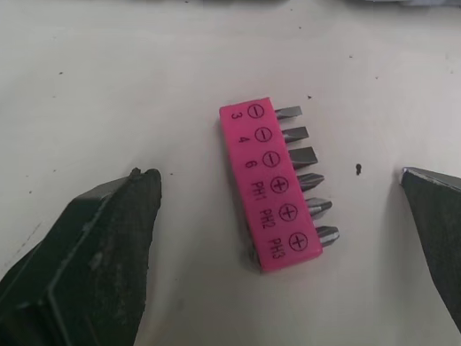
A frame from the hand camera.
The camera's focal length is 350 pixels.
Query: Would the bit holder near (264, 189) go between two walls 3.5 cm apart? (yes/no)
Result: yes
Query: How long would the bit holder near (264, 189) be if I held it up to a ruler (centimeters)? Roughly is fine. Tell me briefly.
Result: The overall length of the bit holder near (264, 189) works out to 5 cm.
